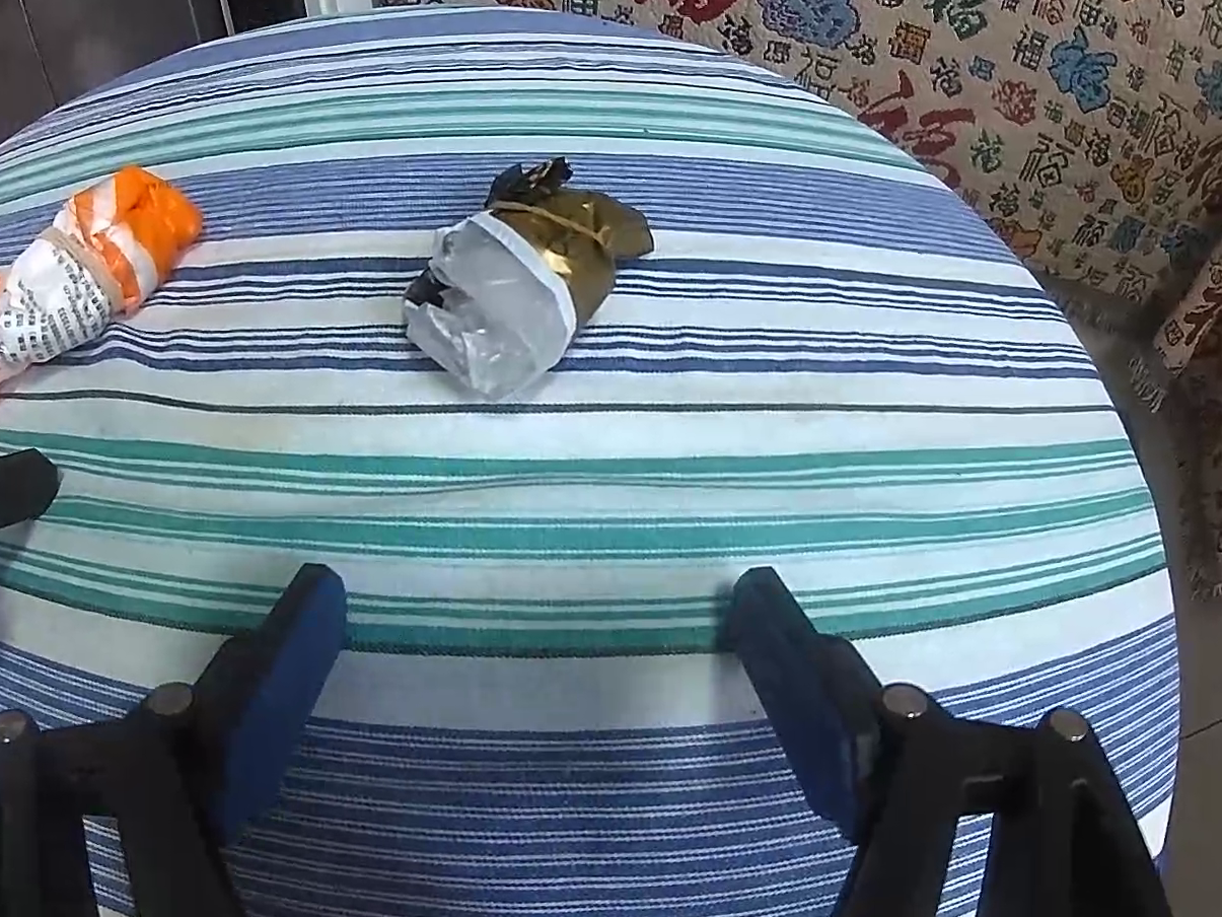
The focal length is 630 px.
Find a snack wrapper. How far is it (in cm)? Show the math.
Pixel: (507, 285)
Edges: (460, 223), (582, 325)
Apparent size = sqrt((582 - 460)^2 + (325 - 223)^2) = 159 px
Physical size: about 3.5 cm
Depth = focal length * physical size / apparent size = 630 * 3.5 / 159 = 13.9 cm
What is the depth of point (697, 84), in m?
0.273
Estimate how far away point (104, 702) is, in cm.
9.7
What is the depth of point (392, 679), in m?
0.106
